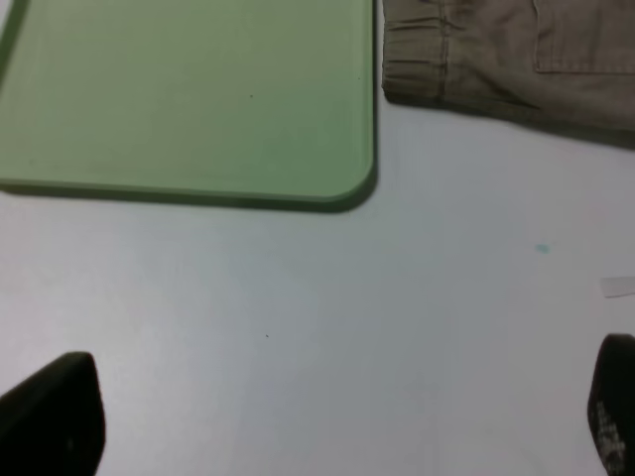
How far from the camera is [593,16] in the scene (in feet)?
1.501

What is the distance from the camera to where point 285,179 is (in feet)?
1.309

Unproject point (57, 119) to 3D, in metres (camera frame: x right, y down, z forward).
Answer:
(-0.174, -0.078, 0.410)

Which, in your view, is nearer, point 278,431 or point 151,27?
point 278,431

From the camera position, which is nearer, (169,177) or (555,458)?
(555,458)

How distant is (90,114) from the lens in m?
0.414

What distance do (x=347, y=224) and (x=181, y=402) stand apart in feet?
0.486

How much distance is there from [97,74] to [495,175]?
286mm

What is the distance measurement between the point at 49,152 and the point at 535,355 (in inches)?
13.03

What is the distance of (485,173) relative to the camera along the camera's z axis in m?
0.414

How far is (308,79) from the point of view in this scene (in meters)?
0.438

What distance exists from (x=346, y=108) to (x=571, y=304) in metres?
0.197

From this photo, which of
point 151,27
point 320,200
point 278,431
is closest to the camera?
point 278,431

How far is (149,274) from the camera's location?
0.367m

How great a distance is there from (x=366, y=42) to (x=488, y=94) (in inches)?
3.97

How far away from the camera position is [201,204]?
0.393 metres

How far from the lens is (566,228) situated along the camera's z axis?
0.398 m

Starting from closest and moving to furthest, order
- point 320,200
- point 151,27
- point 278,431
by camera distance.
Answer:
1. point 278,431
2. point 320,200
3. point 151,27

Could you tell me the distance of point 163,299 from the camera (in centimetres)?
36.0

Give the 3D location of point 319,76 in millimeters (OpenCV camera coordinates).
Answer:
(3, -115, 440)

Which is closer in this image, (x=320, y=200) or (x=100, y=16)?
(x=320, y=200)

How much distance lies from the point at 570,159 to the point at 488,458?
214 mm

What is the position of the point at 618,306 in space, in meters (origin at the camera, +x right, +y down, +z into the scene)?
(0.186, 0.044, 0.375)
